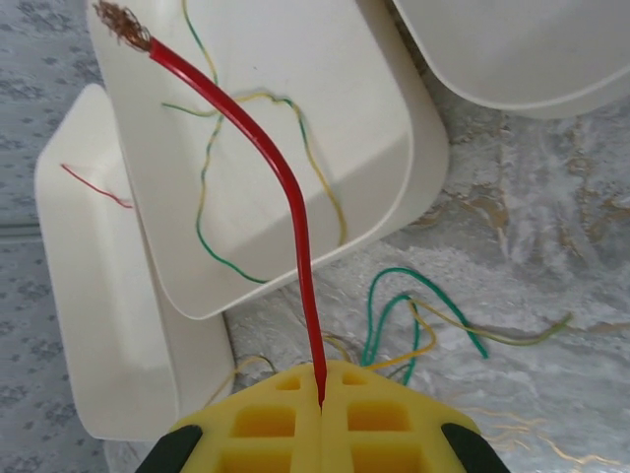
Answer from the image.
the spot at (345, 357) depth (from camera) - 31.0cm
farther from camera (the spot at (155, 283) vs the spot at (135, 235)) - The spot at (135, 235)
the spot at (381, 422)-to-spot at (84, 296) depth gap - 44.4cm
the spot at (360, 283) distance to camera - 29.5cm
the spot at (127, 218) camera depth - 51.6cm
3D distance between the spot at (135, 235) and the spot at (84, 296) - 11.2cm
